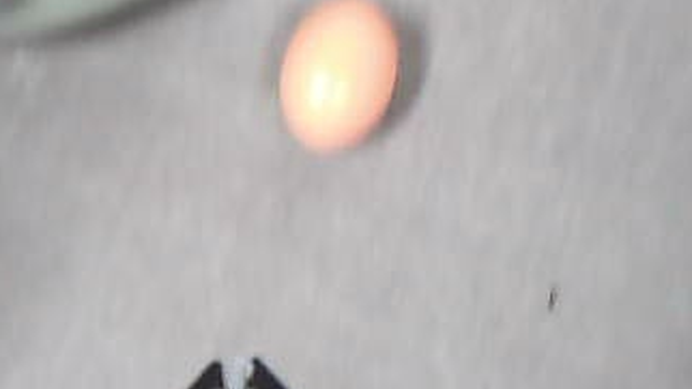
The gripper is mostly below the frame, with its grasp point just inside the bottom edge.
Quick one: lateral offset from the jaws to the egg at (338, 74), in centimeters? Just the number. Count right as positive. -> +3.8
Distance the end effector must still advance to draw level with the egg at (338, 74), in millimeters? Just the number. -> 227
